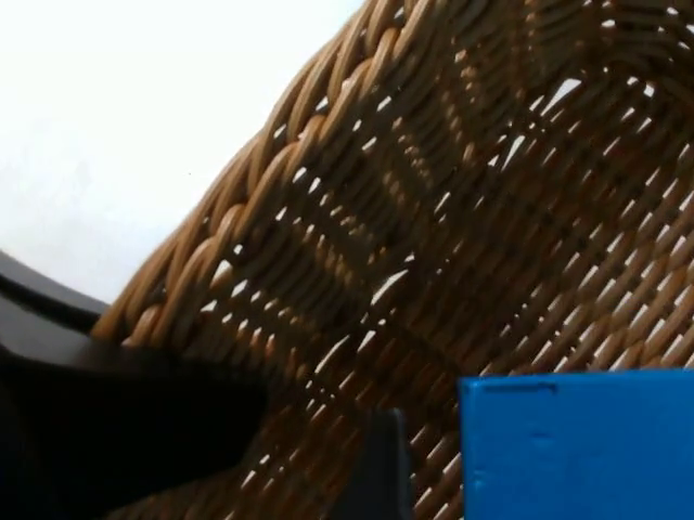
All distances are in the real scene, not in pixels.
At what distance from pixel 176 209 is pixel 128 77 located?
0.316 feet

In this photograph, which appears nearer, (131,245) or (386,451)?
(386,451)

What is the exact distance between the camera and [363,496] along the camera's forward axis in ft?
0.285

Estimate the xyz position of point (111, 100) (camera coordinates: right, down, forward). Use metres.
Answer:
(-0.139, -0.107, 0.396)

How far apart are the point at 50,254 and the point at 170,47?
14.2 cm

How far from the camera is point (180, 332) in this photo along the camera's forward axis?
12.8 cm

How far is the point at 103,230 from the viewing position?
369 mm

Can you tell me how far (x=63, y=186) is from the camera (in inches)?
15.05

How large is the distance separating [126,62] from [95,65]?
2.0 cm

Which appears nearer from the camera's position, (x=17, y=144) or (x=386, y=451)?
(x=386, y=451)

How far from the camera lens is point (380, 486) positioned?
0.292 feet

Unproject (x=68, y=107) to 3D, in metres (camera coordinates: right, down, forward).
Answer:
(-0.165, -0.103, 0.399)

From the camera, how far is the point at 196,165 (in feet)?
1.223

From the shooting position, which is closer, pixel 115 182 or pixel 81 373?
pixel 81 373

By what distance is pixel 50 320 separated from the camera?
113 millimetres

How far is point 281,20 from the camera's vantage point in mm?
395

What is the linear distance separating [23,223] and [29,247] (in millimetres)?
16

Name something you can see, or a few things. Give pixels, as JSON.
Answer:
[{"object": "blue cube", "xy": [575, 444]}]
